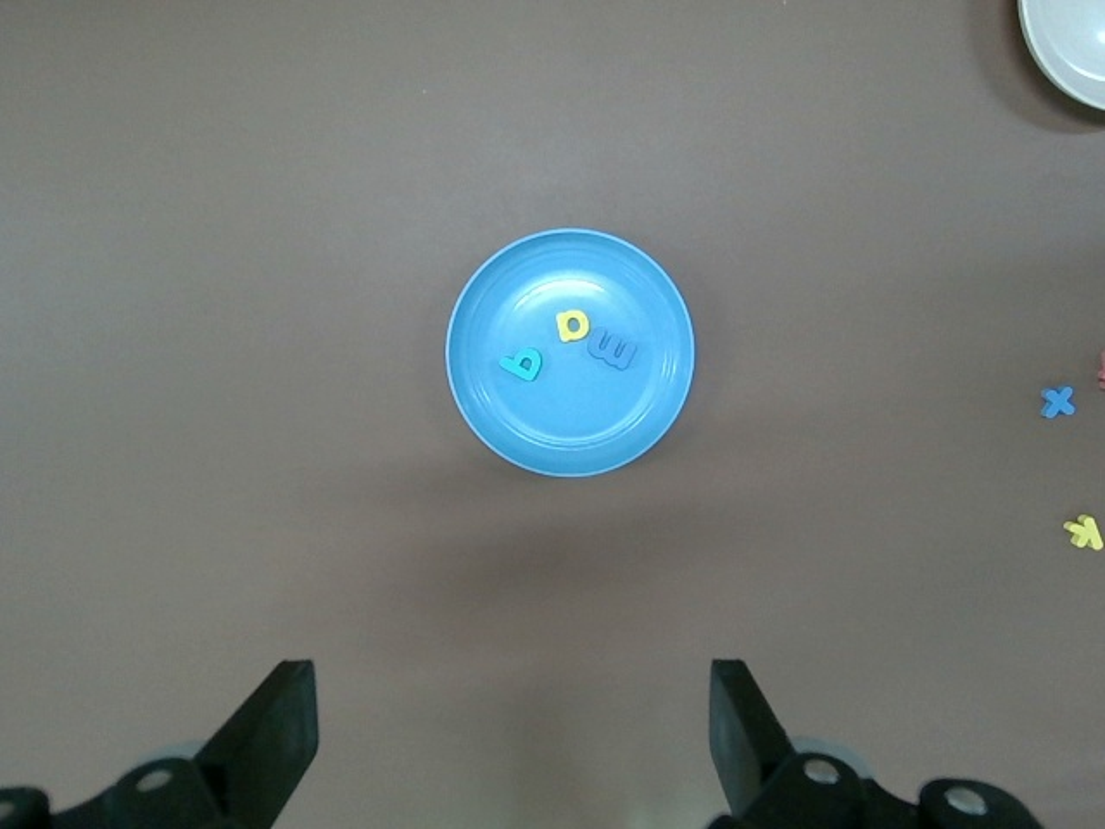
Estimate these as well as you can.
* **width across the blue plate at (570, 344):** 19.6 centimetres.
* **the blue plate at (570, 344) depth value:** 54.9 centimetres.
